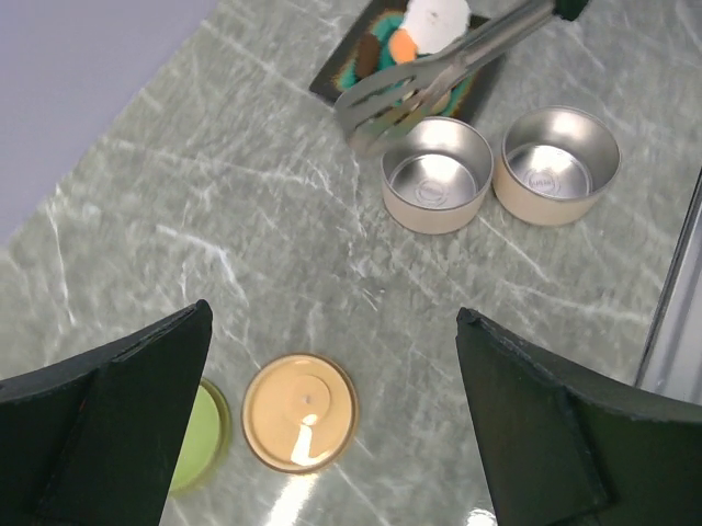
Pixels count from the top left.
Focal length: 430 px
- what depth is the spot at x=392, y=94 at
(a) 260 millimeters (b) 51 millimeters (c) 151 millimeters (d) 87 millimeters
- (a) 260 millimeters
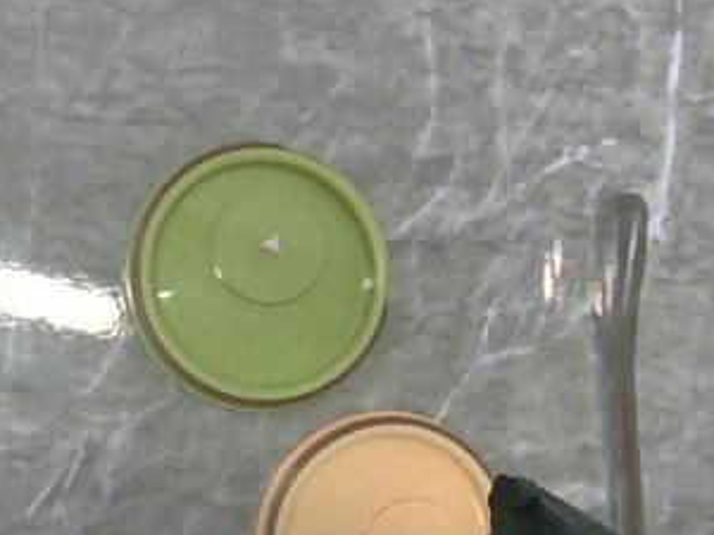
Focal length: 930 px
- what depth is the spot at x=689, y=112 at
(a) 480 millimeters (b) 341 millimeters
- (a) 480 millimeters
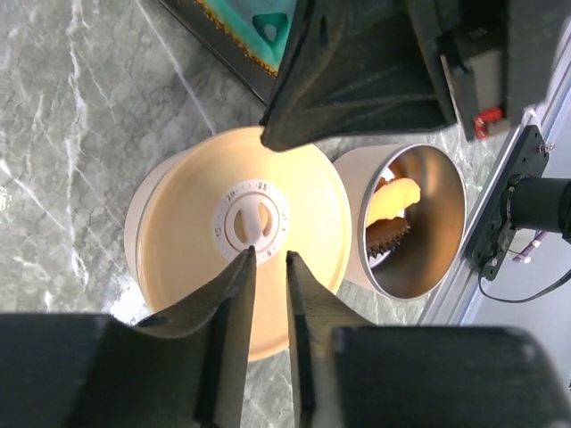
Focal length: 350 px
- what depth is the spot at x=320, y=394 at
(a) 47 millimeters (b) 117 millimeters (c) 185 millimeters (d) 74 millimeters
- (a) 47 millimeters
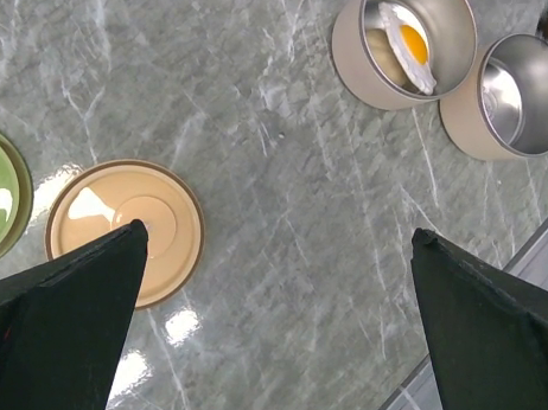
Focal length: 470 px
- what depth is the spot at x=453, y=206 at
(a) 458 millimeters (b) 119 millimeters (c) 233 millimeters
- (a) 458 millimeters
